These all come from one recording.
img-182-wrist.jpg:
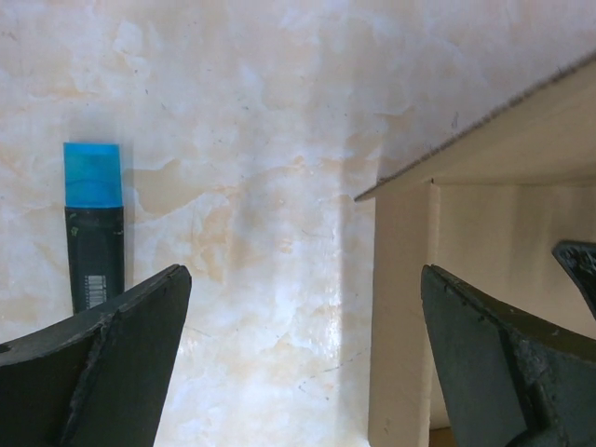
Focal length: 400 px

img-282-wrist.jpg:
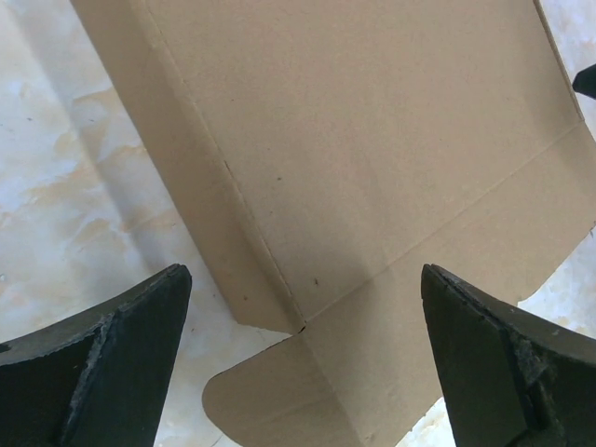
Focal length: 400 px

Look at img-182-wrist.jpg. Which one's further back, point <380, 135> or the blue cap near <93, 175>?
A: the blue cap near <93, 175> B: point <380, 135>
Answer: B
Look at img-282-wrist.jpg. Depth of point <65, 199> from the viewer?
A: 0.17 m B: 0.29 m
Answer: A
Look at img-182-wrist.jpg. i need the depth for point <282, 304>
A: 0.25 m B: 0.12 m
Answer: A
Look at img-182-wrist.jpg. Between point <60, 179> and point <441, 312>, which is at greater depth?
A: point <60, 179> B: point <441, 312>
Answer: A
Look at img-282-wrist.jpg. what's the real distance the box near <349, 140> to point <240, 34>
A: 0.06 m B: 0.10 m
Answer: A
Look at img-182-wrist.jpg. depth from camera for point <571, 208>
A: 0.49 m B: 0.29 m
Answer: B
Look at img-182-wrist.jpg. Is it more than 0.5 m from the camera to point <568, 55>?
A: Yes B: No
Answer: B
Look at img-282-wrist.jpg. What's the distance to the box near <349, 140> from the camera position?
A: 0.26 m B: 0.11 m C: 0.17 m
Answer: C
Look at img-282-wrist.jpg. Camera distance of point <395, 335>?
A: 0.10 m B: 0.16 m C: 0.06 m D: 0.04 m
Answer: B
